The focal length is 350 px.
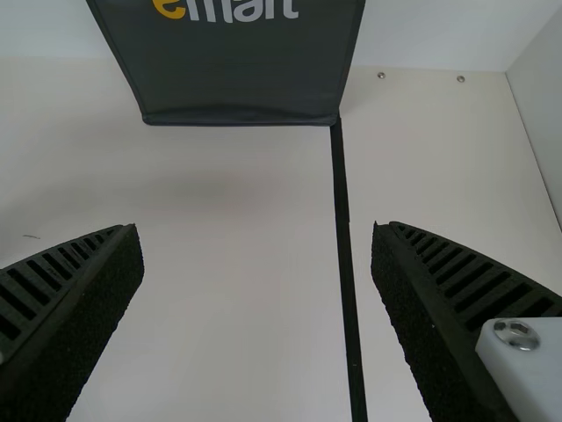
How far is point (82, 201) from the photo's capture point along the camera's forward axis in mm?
467

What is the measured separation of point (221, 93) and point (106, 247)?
40.8 centimetres

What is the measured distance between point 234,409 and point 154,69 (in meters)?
0.412

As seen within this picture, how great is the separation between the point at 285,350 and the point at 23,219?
38.3 centimetres

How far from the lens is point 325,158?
51.3cm

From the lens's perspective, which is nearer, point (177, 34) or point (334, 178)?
point (177, 34)

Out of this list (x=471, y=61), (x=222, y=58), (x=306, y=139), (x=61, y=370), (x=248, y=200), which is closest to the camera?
(x=61, y=370)

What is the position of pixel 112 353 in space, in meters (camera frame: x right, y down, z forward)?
(-0.192, 0.163, 0.389)

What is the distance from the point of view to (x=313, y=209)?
0.477 m

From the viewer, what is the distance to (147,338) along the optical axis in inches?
15.65

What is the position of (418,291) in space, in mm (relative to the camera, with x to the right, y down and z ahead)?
(33, 19, 82)

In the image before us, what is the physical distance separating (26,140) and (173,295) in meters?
0.333

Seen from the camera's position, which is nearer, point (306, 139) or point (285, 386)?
point (285, 386)

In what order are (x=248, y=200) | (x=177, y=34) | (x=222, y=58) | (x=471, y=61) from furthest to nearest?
(x=471, y=61), (x=248, y=200), (x=222, y=58), (x=177, y=34)

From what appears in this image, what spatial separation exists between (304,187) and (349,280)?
14.3 cm

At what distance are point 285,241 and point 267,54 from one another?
23.1 cm

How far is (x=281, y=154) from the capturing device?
0.512m

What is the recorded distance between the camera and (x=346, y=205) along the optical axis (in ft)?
1.581

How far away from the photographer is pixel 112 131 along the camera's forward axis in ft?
1.698

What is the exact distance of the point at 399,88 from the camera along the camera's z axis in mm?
579

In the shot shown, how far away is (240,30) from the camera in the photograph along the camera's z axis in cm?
37.1

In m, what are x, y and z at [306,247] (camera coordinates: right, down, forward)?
(0.033, 0.048, 0.453)

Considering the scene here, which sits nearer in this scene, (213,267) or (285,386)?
(285,386)
